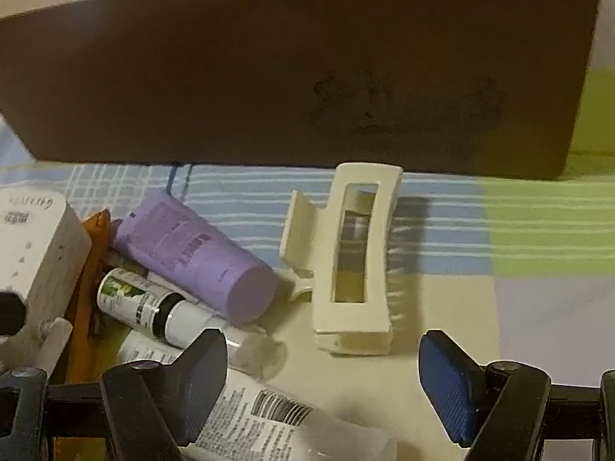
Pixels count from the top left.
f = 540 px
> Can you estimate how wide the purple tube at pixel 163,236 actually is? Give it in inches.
It measures about 1.2in.
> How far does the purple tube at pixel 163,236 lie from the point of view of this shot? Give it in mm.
The depth is 252mm.
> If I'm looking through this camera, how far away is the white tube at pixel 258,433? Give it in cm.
It's roughly 19.0cm from the lens.
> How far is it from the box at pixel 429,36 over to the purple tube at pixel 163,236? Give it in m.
Close to 0.153m.
